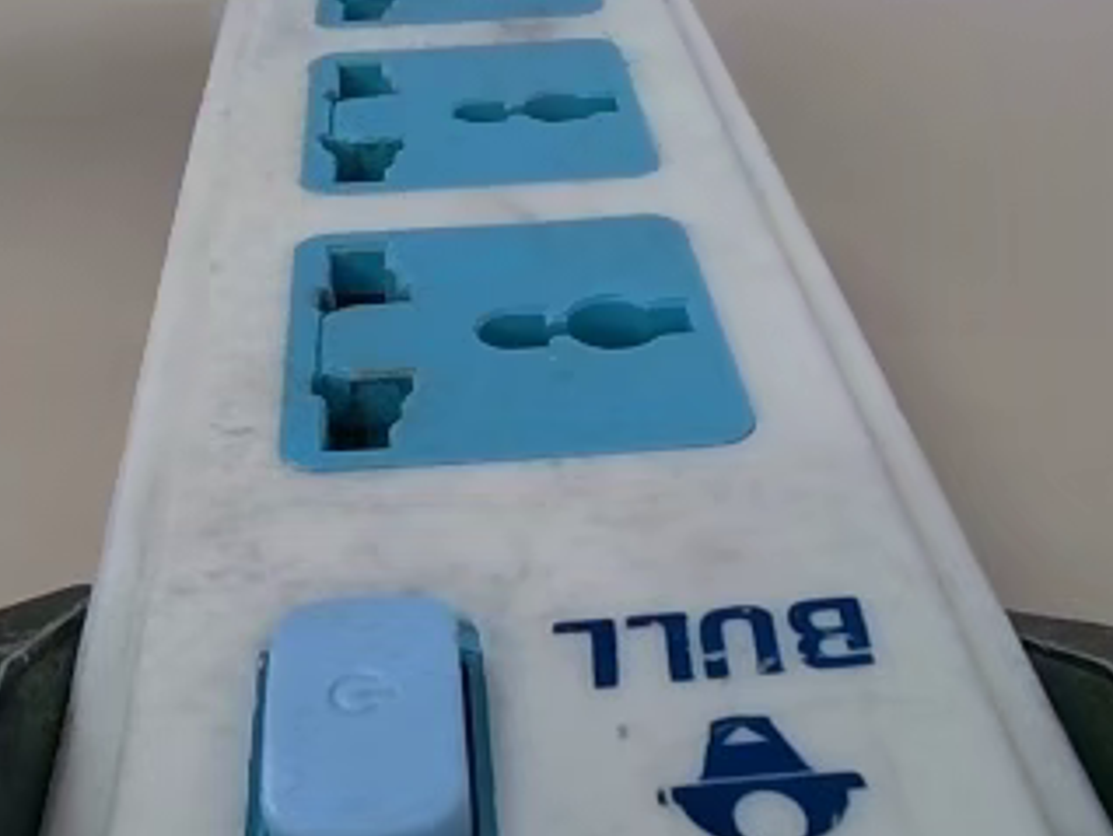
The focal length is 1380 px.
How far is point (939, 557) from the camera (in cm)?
8.2
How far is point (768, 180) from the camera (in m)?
0.128
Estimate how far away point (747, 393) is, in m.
0.098
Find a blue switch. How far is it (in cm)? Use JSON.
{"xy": [369, 806], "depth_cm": 6.8}
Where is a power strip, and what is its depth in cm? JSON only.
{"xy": [579, 830], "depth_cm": 7.0}
